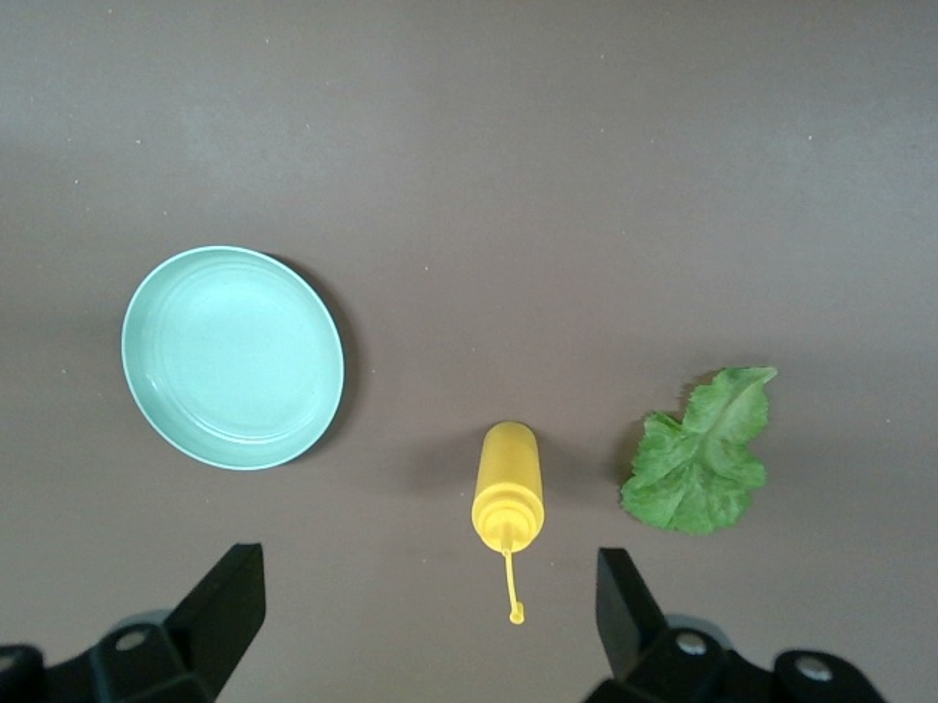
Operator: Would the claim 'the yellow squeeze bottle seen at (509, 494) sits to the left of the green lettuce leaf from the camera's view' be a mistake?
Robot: no
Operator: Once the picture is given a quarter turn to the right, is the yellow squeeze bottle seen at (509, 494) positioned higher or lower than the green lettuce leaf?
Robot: higher
